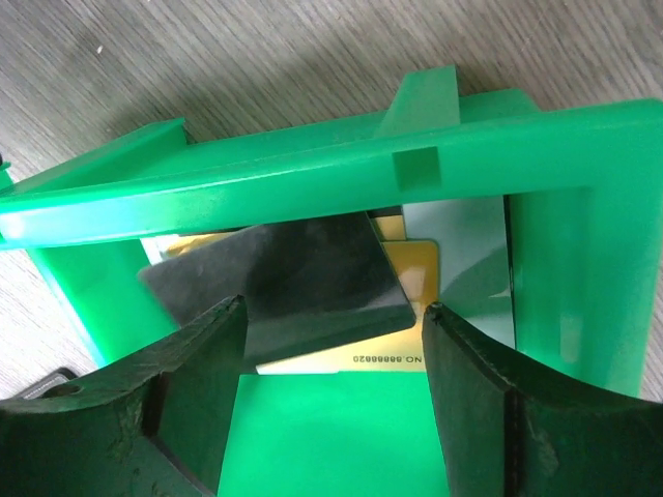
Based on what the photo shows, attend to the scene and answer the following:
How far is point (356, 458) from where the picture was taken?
146 mm

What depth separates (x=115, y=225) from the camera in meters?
0.084

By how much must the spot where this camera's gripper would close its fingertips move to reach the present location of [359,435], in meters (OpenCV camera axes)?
(0.009, 0.044, 0.004)

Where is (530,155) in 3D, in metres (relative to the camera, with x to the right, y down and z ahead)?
(0.029, -0.013, 0.063)

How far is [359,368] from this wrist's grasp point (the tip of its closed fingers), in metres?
0.031

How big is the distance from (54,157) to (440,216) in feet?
0.495

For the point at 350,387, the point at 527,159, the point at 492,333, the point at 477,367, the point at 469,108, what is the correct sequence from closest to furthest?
the point at 527,159 → the point at 477,367 → the point at 469,108 → the point at 492,333 → the point at 350,387

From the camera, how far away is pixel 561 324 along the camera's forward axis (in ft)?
0.296

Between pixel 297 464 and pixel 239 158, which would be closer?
pixel 239 158

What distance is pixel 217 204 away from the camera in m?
0.077

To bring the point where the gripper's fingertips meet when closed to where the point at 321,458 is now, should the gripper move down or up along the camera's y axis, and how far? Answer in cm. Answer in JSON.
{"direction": "down", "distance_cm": 5.1}

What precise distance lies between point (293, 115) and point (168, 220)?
0.079 m

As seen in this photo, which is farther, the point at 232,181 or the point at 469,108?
the point at 469,108

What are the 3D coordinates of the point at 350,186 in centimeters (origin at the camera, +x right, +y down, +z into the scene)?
(0.3, -1.0, 7.2)

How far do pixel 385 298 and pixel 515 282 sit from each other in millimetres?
41

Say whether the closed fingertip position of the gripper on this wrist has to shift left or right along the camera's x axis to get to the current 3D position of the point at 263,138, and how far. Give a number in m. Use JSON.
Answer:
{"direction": "left", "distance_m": 0.022}

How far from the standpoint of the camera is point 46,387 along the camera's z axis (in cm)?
24.9

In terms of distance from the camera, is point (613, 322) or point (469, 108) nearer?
point (613, 322)

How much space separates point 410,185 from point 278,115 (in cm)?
9.2

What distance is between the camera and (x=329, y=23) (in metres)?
0.132

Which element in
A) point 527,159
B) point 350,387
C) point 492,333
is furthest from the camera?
point 350,387

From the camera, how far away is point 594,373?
0.268 ft

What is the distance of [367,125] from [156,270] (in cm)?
9.1

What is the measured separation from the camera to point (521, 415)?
0.225ft

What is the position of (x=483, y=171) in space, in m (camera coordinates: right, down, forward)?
(0.023, -0.011, 0.066)

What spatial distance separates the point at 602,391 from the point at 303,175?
0.060 meters

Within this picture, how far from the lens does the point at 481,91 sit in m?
0.131
